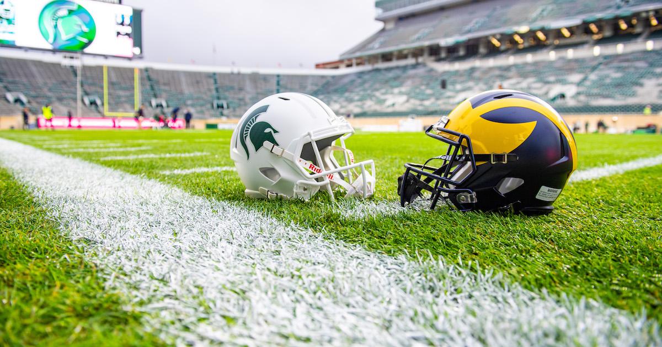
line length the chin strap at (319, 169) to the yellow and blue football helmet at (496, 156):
332 mm
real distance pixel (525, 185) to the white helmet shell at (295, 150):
420 mm
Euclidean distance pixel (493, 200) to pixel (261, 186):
456 mm
